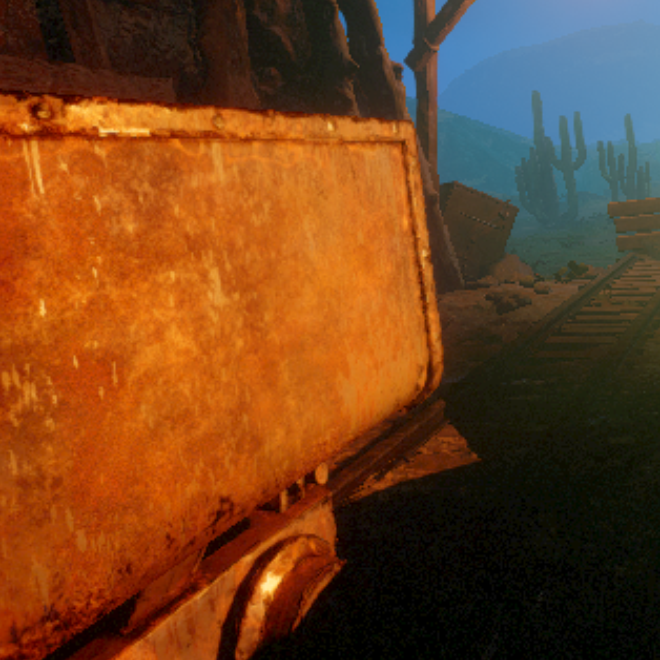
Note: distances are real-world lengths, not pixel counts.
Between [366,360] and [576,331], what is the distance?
4325 mm

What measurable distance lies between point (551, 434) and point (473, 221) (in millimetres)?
6340

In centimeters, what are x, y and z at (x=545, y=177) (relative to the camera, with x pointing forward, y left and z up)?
(2758, -893, 641)

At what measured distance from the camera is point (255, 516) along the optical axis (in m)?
1.75

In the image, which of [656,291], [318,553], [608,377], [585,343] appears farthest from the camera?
[656,291]

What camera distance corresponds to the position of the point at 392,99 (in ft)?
23.1

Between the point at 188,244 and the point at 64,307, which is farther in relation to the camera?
the point at 188,244

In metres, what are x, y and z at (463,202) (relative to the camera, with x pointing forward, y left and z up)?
(9.02, -1.81, 1.75)

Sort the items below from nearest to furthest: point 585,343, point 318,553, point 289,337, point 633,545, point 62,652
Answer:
point 289,337
point 62,652
point 318,553
point 633,545
point 585,343

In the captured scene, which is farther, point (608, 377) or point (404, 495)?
point (608, 377)

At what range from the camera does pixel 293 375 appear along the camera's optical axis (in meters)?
1.29

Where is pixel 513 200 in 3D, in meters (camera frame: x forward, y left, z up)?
(40.95, -11.29, 8.08)

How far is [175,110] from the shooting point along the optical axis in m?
1.02

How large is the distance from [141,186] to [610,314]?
5707mm

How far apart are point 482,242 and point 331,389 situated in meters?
8.14

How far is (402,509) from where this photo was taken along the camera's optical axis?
2.82 metres

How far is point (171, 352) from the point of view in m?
1.03

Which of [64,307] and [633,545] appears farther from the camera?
[633,545]

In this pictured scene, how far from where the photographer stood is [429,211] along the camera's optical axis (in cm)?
769

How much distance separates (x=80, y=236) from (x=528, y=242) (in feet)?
61.9

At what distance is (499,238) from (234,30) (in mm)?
5707

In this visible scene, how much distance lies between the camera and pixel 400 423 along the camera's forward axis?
3.80m

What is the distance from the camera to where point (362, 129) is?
4.90ft
